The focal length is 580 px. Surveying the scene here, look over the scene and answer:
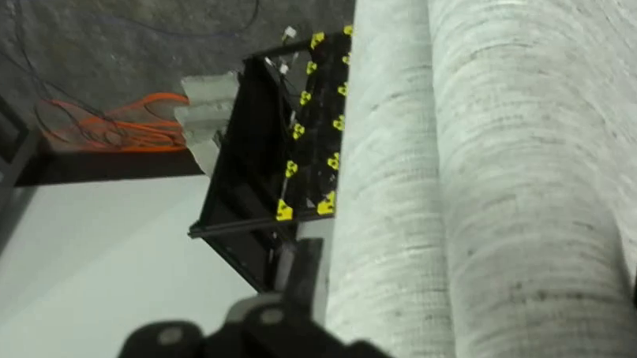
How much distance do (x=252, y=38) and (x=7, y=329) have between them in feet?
3.63

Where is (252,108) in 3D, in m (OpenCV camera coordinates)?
(-0.173, -0.187, 1.551)

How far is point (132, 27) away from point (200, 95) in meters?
0.27

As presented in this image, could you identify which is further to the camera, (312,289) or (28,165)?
(28,165)

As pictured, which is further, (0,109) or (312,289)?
(0,109)

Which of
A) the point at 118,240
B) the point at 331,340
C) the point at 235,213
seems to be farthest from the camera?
the point at 118,240

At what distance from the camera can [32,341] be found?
171.6 centimetres

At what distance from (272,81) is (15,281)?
102.8 centimetres

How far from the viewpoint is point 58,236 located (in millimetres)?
1941

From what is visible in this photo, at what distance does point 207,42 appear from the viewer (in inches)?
68.51

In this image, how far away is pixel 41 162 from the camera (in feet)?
7.19

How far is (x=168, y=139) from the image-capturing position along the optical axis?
207.3 cm

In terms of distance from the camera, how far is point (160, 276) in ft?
5.71

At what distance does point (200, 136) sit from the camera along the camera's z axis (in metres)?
1.76

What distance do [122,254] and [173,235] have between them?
0.16 m

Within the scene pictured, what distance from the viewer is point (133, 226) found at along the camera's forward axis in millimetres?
1888

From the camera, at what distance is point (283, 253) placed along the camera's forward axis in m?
1.60

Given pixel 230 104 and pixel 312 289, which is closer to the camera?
pixel 312 289

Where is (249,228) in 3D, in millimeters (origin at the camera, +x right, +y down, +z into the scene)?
(-150, 110, 1301)

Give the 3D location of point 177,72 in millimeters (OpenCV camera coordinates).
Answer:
(-433, -330, 1845)

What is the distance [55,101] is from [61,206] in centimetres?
35.8

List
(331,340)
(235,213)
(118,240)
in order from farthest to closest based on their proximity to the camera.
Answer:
(118,240) → (235,213) → (331,340)

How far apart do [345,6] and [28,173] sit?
1339 millimetres
